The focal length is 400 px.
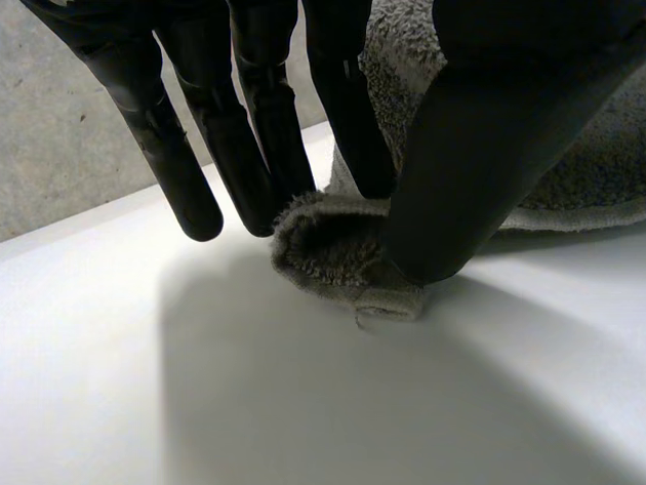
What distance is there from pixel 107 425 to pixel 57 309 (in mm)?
138

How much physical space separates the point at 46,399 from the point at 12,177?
0.342m

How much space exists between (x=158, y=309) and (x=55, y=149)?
310mm

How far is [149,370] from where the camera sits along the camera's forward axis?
0.761 feet

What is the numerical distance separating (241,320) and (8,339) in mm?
174

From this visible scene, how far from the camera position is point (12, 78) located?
43.3 cm

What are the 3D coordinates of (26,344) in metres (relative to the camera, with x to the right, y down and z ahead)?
(-0.203, 0.070, 0.274)

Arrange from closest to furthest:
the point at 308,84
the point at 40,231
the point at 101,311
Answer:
the point at 101,311 → the point at 40,231 → the point at 308,84

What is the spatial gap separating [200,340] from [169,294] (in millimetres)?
62

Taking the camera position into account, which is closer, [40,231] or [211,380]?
[211,380]

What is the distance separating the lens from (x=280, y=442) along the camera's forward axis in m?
0.178

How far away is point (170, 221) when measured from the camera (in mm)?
395

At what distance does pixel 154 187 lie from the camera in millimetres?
499

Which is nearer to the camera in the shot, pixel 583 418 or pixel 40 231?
pixel 583 418

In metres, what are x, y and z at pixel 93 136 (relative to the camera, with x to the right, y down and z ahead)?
(-0.270, -0.125, 0.474)

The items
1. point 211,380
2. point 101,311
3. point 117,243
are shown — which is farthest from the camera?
point 117,243

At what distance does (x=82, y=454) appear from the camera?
19.7 centimetres

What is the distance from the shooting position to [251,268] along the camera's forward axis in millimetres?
293

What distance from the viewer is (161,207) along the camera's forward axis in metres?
0.435

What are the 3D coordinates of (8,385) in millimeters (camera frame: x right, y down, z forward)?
(-191, 87, 244)

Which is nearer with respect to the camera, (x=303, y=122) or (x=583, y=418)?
(x=583, y=418)

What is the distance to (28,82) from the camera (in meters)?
0.439
